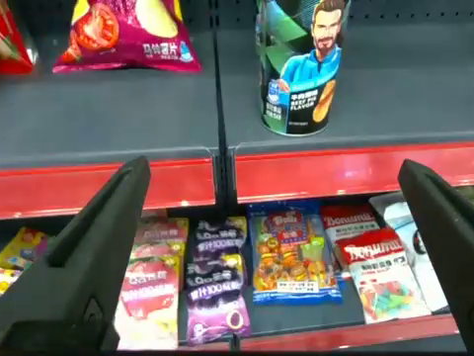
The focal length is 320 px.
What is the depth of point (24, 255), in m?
0.69
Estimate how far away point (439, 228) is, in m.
0.10
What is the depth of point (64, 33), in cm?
44.6
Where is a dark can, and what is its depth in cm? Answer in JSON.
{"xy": [299, 26], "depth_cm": 22.1}
